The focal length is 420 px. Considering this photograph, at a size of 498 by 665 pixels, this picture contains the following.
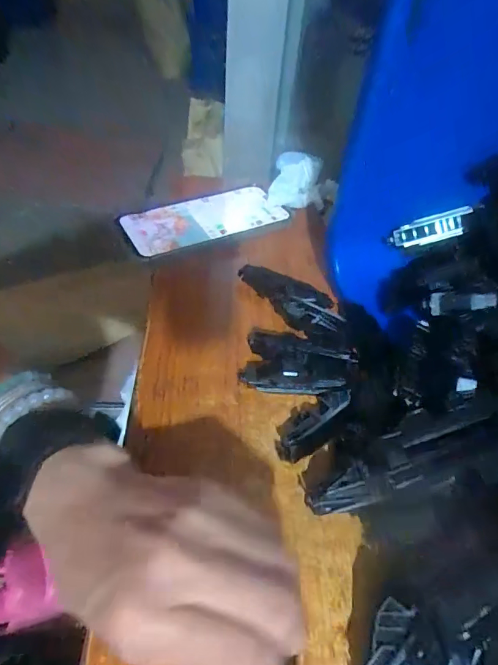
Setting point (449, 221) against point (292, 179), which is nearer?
point (449, 221)

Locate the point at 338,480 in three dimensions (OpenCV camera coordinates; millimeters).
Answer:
(46, 77, 222)

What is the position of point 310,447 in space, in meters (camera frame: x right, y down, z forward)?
(0.038, 0.070, 0.261)

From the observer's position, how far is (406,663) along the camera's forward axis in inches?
6.79

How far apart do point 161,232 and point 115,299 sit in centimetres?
9.2

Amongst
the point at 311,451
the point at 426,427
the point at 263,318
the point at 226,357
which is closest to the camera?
the point at 426,427

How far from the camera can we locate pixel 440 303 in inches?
11.61

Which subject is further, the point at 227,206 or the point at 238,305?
the point at 227,206

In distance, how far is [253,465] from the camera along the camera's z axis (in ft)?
0.83

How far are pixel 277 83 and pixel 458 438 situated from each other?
532mm

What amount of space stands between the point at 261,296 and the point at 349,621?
9.12 inches

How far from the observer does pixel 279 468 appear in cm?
25.3

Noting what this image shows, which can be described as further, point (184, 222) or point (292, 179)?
point (292, 179)

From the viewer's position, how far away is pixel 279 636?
0.476 feet

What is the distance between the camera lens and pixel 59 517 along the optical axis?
0.18 meters

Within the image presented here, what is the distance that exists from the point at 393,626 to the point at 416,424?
98mm

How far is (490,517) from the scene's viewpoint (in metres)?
0.20

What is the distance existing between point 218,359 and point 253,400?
4.1cm

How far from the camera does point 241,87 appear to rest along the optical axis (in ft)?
1.63

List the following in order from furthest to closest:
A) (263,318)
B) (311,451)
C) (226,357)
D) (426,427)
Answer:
(263,318), (226,357), (311,451), (426,427)

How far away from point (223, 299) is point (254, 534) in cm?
21.6

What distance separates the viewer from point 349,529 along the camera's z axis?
233mm

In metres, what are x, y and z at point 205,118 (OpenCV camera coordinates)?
(-0.056, -0.278, 0.551)
